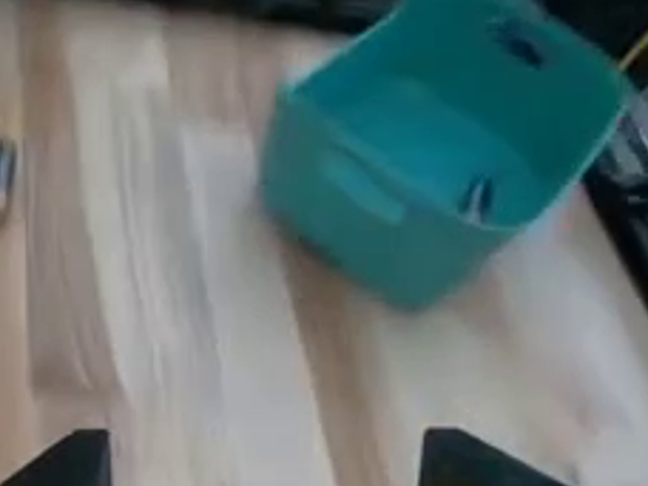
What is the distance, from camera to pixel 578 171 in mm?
480

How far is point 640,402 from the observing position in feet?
1.680

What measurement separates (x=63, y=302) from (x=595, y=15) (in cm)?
190.0

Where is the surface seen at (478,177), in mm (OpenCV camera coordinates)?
(90, -38, 582)

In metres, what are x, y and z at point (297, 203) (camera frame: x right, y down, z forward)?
(-0.015, -0.020, 0.472)

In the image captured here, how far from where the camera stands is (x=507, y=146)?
60.2cm

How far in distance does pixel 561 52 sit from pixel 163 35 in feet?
0.775

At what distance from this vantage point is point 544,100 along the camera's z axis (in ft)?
1.925

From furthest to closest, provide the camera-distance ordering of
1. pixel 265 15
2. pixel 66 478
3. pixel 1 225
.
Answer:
pixel 265 15 > pixel 1 225 > pixel 66 478

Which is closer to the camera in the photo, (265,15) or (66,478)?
(66,478)

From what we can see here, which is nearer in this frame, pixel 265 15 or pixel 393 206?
pixel 393 206

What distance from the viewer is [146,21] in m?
0.574

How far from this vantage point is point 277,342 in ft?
1.455

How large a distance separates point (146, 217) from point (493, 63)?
248 mm

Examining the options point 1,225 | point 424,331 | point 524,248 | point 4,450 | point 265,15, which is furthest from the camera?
point 265,15

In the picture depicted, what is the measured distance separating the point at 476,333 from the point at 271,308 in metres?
0.114

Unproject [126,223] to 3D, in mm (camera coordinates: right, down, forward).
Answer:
(-100, -10, 456)

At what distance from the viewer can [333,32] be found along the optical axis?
2.089 feet

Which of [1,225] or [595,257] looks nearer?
[1,225]

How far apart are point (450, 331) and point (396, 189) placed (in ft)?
0.325

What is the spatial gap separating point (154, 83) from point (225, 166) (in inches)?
2.79

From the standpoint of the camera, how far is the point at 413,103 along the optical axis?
1.979 feet

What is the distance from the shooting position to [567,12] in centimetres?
208.4
